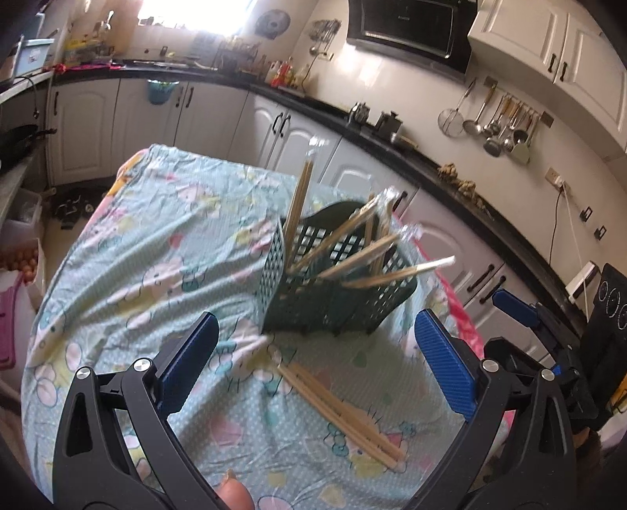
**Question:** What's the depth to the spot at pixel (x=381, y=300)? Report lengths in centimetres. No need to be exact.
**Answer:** about 29 centimetres

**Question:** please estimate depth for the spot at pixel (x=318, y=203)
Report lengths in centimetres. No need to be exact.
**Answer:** about 58 centimetres

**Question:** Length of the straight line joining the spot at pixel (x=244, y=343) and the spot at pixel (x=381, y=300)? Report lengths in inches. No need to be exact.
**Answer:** about 7 inches

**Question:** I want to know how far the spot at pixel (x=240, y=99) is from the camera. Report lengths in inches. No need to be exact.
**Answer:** about 49 inches

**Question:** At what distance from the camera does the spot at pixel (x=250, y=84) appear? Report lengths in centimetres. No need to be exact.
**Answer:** about 121 centimetres

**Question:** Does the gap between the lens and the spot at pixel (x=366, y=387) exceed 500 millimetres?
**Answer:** no

